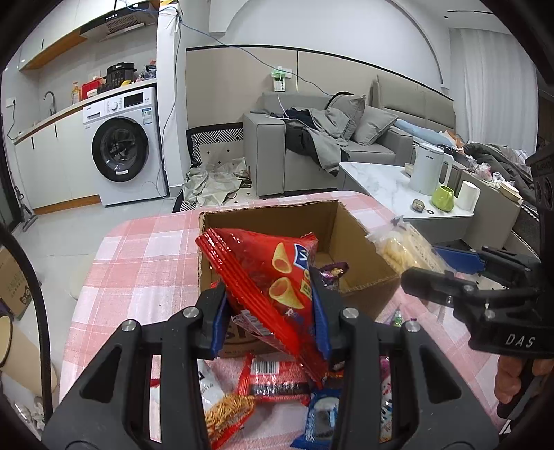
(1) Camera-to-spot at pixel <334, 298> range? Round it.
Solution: 0.1 metres
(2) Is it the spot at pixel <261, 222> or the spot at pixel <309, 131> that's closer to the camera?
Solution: the spot at pixel <261, 222>
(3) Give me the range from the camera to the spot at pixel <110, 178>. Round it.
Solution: 1.5 metres
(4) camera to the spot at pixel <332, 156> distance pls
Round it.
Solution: 1.6 metres
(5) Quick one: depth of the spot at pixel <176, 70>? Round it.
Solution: 1.3 metres
